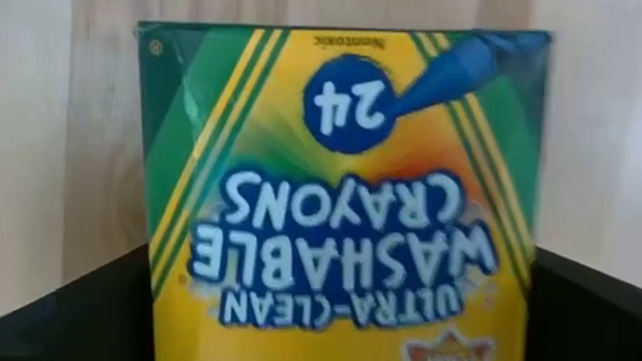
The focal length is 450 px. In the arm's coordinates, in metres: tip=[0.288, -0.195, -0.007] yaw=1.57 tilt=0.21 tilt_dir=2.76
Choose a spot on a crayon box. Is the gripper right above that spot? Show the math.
Crayon box: at (344, 221)
Spot straight below the gripper: (327, 254)
Error right in the picture ≈ -0.003 m
Error up in the picture ≈ 0.016 m
Picture right, in the arm's axes = (cos(yaw), sin(yaw)) = (cos(1.57), sin(1.57)) = (0.001, 1.000)
Picture up, in the arm's axes = (-sin(yaw), cos(yaw)) = (-1.000, 0.001)
Move = error right · picture right + error up · picture up = -0.003 · (0.001, 1.000) + 0.016 · (-1.000, 0.001) = (-0.016, -0.003) m
Target = tip + move = (0.288, -0.195) + (-0.016, -0.003) = (0.272, -0.198) m
Distance to move = √((-0.016)² + (-0.003)²) = 0.016 m
Lined up (within 0.02 m)? 0.016 < 0.02, so yes
